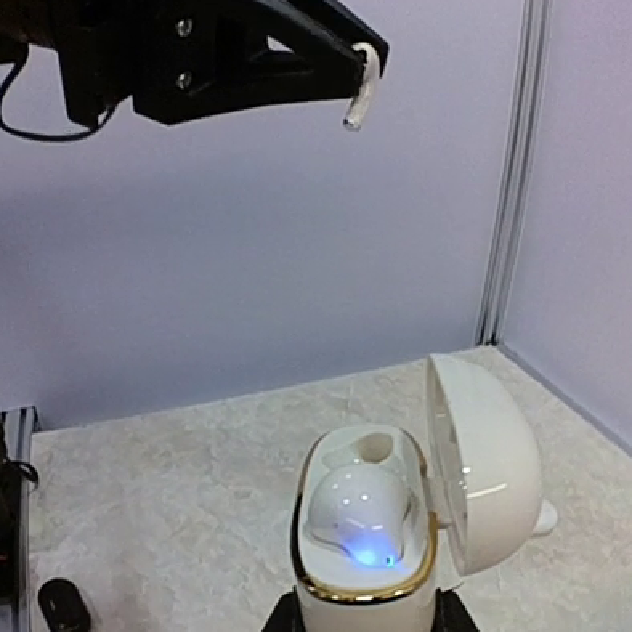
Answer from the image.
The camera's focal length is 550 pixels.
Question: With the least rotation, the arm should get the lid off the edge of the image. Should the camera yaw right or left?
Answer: left

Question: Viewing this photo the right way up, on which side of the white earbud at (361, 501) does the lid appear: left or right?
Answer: right

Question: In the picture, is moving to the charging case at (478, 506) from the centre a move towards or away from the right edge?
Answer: towards

